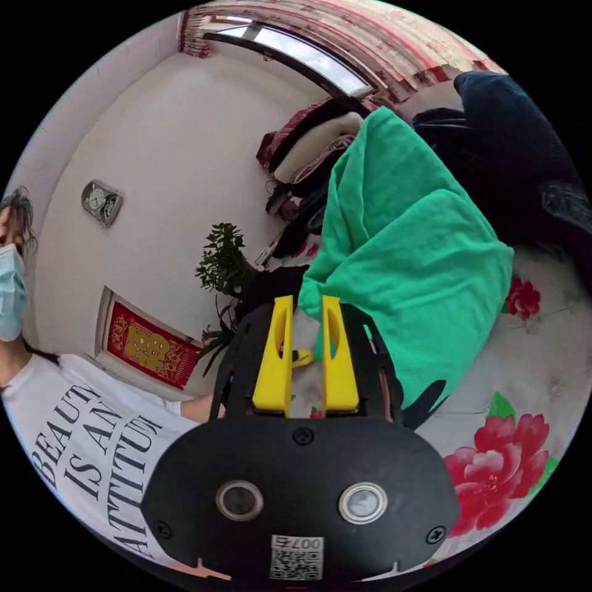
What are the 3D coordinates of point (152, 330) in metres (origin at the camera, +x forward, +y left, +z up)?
(1.490, 1.564, -0.313)

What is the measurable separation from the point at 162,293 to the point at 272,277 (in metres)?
1.208

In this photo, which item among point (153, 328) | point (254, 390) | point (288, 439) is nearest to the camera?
point (288, 439)

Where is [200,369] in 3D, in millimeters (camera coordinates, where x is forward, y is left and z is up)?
(1789, 1145, -805)

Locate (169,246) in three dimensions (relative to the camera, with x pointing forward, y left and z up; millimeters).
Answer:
(1178, 1061, 464)

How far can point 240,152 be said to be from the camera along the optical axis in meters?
1.128

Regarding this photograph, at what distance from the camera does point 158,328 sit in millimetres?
1516

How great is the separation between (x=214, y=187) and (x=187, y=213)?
31.2 cm

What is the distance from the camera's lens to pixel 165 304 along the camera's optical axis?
4.295 ft

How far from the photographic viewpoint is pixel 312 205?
638 millimetres

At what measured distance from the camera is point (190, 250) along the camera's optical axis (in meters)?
1.264

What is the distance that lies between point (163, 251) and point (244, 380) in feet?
5.306

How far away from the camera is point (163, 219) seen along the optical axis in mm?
1083

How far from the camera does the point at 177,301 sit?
134.8 cm

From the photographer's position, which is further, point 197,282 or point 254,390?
point 197,282

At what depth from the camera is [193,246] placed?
1267mm

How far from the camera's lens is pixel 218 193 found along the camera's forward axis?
1.203 meters

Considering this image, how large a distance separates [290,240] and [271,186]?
703 millimetres

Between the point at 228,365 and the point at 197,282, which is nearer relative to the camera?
the point at 228,365

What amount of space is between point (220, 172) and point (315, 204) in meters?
1.123

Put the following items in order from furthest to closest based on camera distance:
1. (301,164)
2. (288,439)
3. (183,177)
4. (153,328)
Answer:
1. (153,328)
2. (183,177)
3. (301,164)
4. (288,439)

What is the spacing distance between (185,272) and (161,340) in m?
0.906

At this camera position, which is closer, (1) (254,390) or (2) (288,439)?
(2) (288,439)
